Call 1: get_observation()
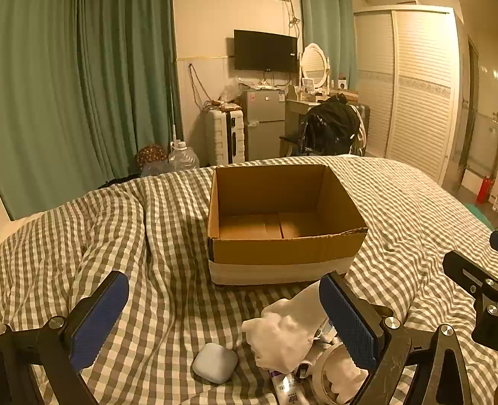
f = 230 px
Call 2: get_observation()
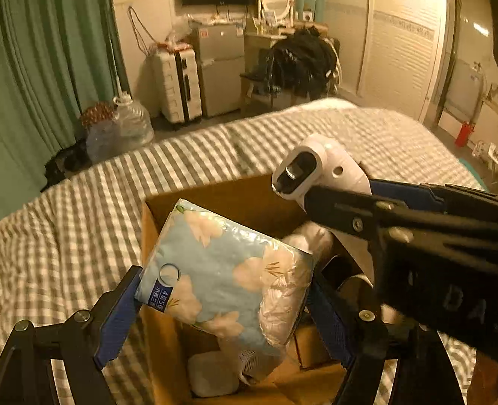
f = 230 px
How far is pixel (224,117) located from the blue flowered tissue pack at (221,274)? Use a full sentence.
The 3D distance between pixel (224,117) and the blue flowered tissue pack at (221,274) comes to 190.0 cm.
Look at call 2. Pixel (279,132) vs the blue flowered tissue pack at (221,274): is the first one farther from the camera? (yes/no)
Yes
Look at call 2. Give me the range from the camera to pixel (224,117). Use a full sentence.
The range from the camera to pixel (224,117) is 183.5 cm.
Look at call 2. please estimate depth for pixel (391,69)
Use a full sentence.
The range from the camera to pixel (391,69) is 183.3 cm.
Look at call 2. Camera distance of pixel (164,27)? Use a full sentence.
Seen from the camera, pixel (164,27) lies at a depth of 140.8 cm.
